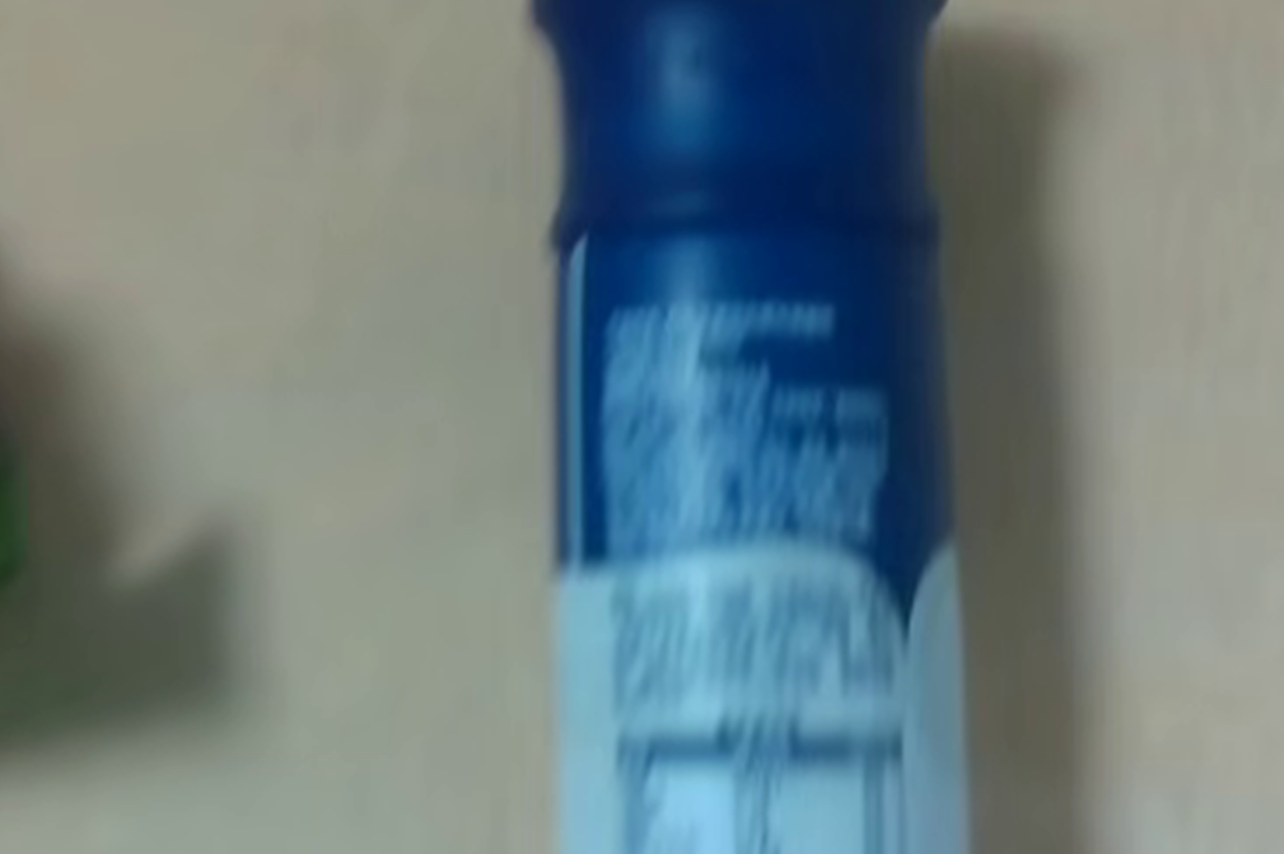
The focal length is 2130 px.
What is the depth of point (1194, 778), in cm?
27.9
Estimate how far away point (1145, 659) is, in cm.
28.0
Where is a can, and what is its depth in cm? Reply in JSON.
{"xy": [760, 670], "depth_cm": 23.5}
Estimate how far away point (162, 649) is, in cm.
29.7
